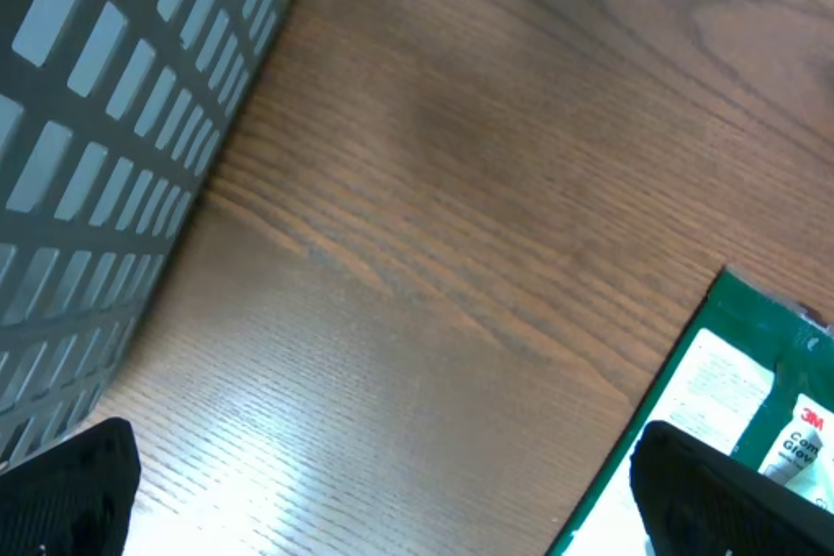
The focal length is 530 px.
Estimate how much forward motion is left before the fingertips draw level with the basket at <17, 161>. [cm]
Around 6.3 cm.
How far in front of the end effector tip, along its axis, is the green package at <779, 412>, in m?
Around 0.177 m.
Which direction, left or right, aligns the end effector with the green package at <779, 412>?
Right.
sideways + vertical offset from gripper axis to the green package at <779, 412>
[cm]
Right by 24.3 cm; down by 15.1 cm.
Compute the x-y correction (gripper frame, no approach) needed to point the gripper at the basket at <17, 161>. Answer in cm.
Left by 9.3 cm; up by 3.6 cm.
